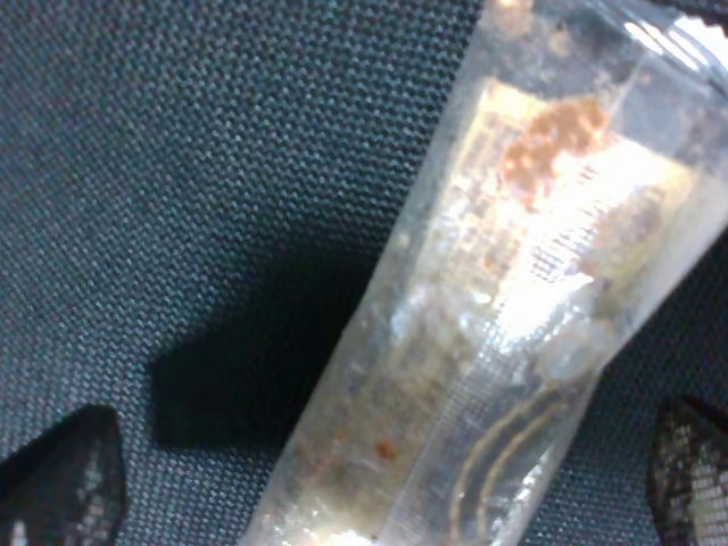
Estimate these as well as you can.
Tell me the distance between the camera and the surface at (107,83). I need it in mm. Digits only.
115

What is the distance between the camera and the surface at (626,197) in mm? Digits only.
90

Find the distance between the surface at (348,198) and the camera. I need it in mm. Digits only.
121

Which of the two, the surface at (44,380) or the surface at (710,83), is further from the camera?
surface at (44,380)

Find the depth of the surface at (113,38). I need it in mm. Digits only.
113

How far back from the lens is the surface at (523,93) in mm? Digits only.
93

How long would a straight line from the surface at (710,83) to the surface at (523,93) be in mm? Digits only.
24

